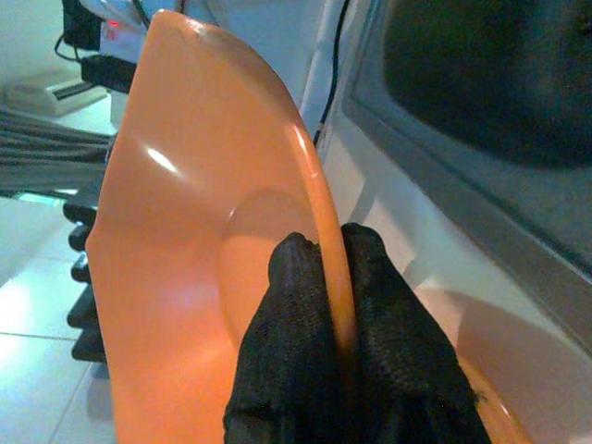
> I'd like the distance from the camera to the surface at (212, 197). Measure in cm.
19.6 cm
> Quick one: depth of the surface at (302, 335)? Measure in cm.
6.0 cm
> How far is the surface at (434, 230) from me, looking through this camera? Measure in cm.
21.4 cm
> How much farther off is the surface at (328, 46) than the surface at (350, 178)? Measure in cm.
7.8 cm
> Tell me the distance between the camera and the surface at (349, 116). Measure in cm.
40.6 cm
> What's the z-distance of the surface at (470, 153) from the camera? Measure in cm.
19.9 cm
